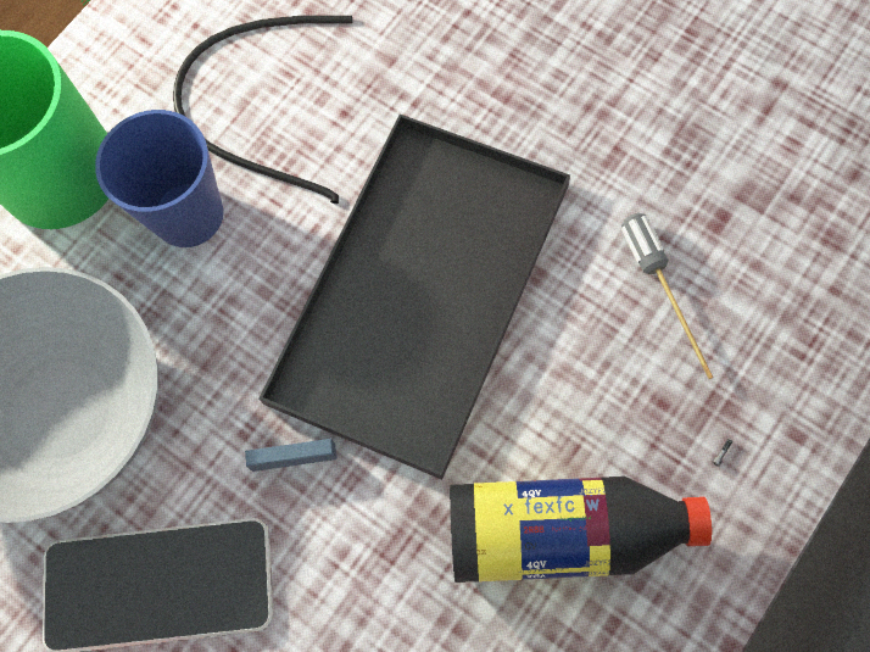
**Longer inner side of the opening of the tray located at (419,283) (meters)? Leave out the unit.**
0.23

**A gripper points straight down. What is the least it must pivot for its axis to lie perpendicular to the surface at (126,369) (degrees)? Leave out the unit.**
37

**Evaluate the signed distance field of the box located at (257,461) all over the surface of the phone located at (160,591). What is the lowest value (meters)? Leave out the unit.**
0.03

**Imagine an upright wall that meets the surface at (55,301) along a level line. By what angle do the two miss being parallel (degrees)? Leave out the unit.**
33

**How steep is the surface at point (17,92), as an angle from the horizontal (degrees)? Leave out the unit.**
90

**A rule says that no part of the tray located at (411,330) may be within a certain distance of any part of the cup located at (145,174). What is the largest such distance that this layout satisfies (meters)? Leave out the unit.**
0.09

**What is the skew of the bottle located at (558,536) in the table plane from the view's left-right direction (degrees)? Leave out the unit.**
2

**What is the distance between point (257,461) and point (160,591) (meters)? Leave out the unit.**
0.10

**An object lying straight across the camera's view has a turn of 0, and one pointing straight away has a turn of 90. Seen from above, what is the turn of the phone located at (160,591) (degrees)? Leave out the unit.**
6

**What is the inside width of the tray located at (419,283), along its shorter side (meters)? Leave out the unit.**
0.13

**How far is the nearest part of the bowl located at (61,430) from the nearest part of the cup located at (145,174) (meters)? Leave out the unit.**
0.05

